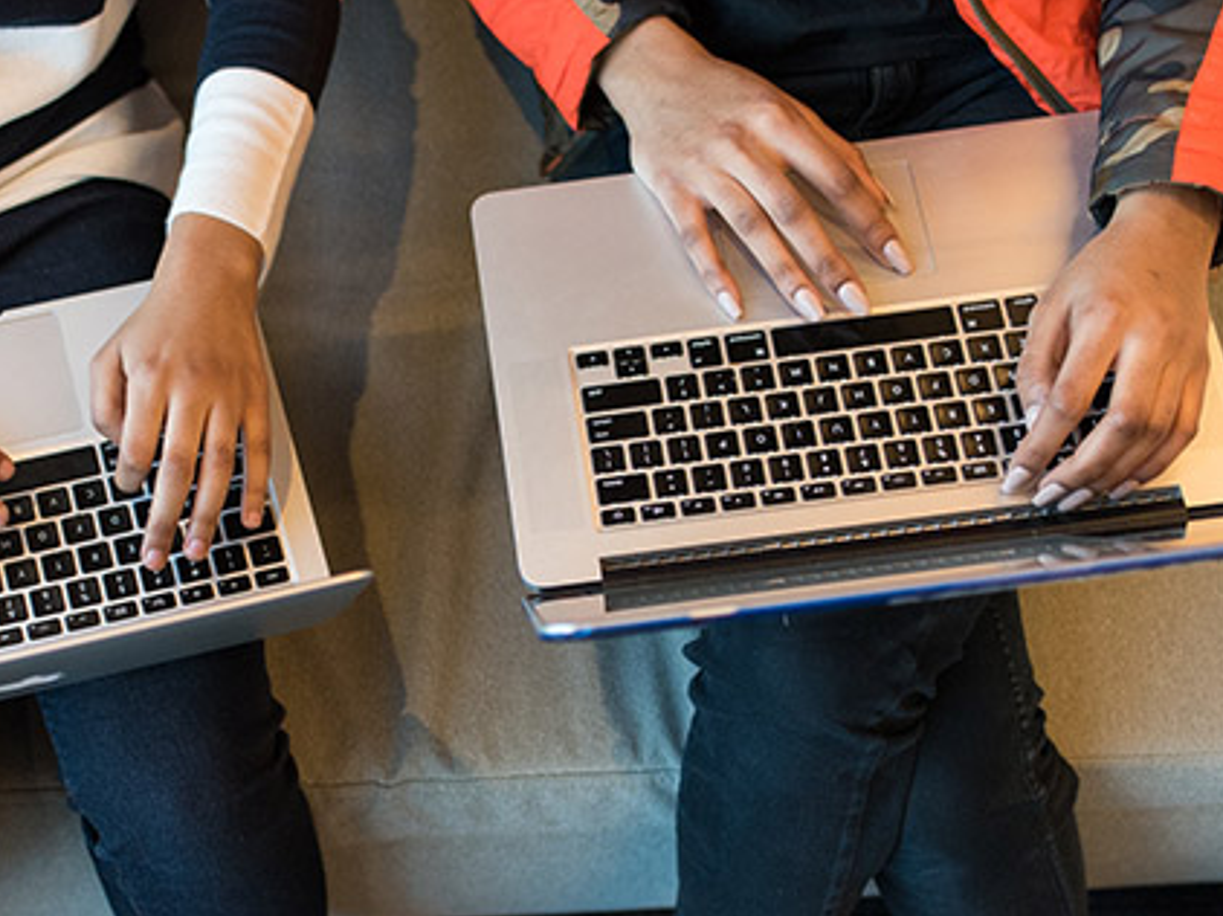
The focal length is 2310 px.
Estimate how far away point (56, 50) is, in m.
1.283
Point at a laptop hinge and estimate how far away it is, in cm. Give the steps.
Position in the image: (902, 534)
Endpoints: (601, 569), (1186, 505)
Span in the image = sqrt((1186 - 601)^2 + (569 - 505)^2) = 588 px
True span ≈ 29.3 cm
Distance from the camera = focal length * true span / span in the image = 2310 * 29.3 / 588 = 115.1 cm
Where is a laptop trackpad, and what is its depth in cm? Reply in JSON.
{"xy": [4, 378], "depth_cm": 120.4}
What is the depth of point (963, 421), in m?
1.161
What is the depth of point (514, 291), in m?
1.209
